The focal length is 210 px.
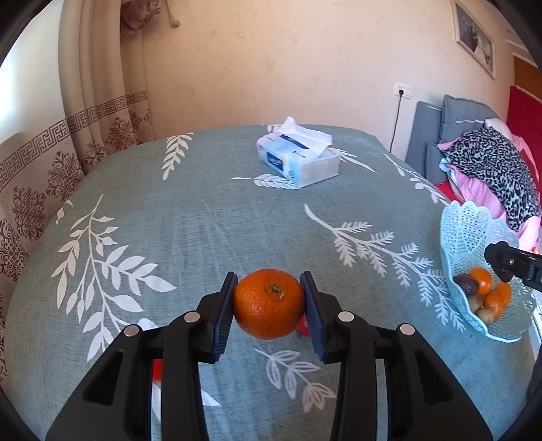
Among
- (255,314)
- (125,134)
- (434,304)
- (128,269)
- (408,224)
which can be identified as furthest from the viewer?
(125,134)

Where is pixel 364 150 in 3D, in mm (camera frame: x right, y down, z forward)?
(225, -173, 433)

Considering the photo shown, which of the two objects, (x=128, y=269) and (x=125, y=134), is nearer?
(x=128, y=269)

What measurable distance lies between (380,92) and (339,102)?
322 mm

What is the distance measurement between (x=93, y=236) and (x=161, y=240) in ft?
0.41

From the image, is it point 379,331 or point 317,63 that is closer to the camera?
point 379,331

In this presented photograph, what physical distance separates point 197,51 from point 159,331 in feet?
3.63

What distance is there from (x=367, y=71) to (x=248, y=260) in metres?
1.29

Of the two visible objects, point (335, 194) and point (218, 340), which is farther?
point (335, 194)

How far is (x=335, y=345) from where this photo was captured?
62mm

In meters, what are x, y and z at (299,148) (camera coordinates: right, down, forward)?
(0.049, -0.119, 0.314)

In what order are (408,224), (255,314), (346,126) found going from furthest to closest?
1. (346,126)
2. (408,224)
3. (255,314)

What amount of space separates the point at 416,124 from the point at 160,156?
5.224 feet

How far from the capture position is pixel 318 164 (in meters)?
0.31

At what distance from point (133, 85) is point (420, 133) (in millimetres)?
1772

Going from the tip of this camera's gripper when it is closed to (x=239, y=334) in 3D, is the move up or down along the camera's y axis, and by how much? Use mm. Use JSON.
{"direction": "down", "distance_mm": 59}

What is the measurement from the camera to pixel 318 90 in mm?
935

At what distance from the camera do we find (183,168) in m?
0.36

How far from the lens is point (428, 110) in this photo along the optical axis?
0.98 meters

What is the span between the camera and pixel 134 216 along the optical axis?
0.869 feet

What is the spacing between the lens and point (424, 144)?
1.09m

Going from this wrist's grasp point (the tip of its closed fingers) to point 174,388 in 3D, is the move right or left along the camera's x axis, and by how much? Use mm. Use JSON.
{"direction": "left", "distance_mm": 26}

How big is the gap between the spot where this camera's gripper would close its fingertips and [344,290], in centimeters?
10.1

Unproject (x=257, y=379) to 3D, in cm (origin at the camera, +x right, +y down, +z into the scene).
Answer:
(-0.9, 12.2, 13.1)

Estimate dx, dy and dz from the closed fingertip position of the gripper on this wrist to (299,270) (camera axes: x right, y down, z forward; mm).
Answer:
(32, 13, 80)

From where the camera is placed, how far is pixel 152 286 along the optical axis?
188 mm

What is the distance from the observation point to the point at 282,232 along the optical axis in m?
0.25
